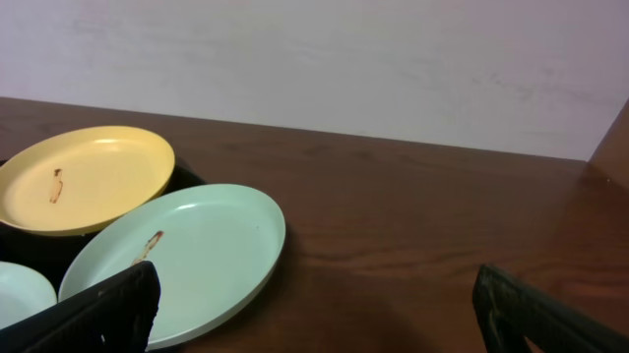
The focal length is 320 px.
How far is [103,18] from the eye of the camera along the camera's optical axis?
51.6 centimetres

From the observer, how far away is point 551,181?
491mm

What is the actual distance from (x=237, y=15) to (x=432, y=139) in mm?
413

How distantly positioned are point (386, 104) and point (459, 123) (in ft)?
0.474

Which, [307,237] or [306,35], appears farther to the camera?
[306,35]

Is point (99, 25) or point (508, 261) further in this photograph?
point (99, 25)

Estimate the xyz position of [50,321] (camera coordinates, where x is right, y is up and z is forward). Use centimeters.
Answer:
(-5.0, -2.7, 6.0)

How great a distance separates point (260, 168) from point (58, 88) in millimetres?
442

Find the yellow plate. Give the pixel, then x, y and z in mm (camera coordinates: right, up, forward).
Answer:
[85, 176], at (-277, 0, 380)

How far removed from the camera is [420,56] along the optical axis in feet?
1.767

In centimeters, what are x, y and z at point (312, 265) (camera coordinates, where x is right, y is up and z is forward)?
(-0.2, -8.7, 31.1)

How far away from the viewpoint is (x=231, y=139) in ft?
1.745

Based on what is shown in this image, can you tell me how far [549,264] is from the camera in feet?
1.108

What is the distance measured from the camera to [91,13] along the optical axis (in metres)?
0.513

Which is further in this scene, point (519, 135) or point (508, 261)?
point (519, 135)

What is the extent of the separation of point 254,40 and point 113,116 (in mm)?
294

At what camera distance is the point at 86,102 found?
1.949ft

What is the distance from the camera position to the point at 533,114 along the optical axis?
585 millimetres
